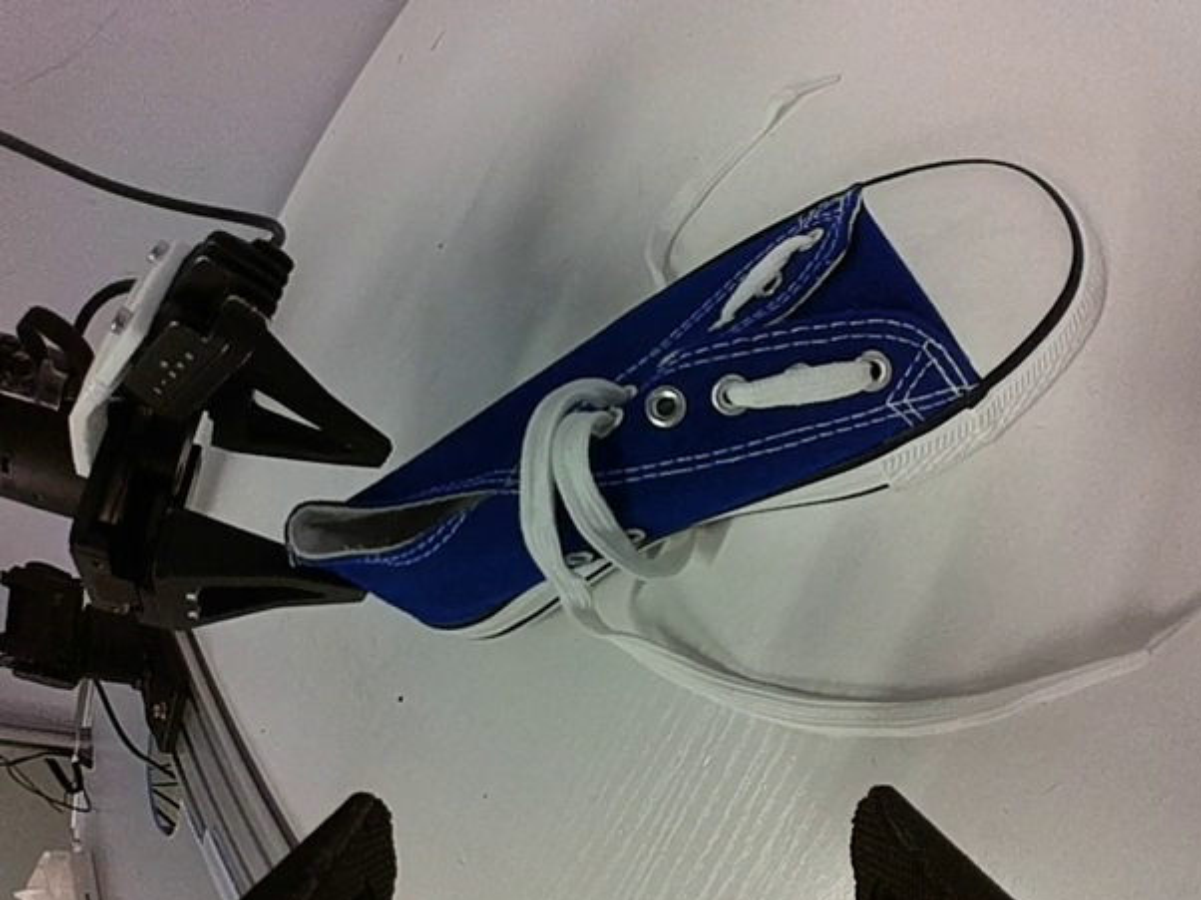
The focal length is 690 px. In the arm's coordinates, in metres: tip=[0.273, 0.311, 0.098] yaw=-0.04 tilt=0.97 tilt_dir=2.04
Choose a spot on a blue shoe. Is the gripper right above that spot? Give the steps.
Blue shoe: at (932, 248)
Going straight down, the gripper lands at: (846, 768)
Offset right in the image ≈ 0.048 m
Offset up in the image ≈ 0.150 m
Image right, in the arm's axes = (cos(yaw), sin(yaw)) = (cos(-0.04), sin(-0.04)) = (0.999, -0.040)
Image up, in the arm's axes = (-sin(yaw), cos(yaw)) = (0.040, 0.999)
Move = offset right × image right + offset up × image up = 0.048 × (0.999, -0.040) + 0.150 × (0.040, 0.999) = (0.054, 0.148) m
Goal = tip + move = (0.273, 0.311) + (0.054, 0.148) = (0.327, 0.459) m
Length of the move = √(0.054² + 0.148²) = 0.158 m
Lined up (within 0.02 m)? 0.158 ≥ 0.02, so no
